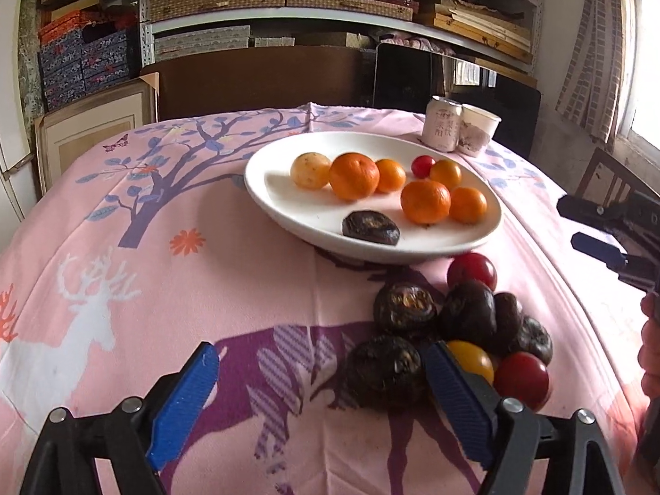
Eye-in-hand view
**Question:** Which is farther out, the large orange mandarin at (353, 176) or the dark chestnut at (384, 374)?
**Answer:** The large orange mandarin

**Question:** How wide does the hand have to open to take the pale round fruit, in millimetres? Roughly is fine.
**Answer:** 38 mm

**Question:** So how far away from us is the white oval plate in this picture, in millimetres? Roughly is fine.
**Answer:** 251 mm

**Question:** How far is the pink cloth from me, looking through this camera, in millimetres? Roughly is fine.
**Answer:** 212 mm

